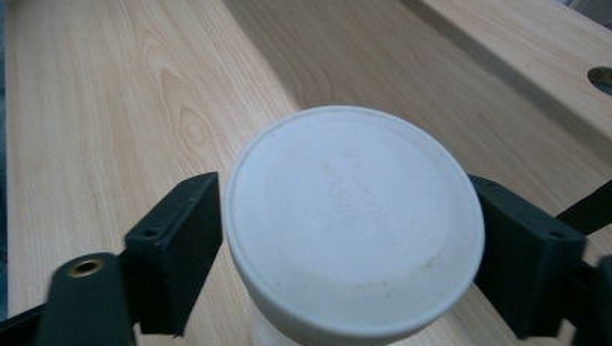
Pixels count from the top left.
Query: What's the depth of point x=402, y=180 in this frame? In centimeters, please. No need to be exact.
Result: Maybe 8 cm.
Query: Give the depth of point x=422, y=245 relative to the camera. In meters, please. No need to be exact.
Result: Roughly 0.07 m.
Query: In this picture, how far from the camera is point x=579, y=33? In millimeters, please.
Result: I'd estimate 445 mm.
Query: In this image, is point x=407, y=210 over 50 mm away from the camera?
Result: yep
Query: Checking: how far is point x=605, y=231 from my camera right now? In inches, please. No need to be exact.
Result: I'd estimate 10 in.
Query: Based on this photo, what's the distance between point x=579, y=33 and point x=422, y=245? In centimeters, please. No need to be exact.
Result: Best guess: 55 cm.
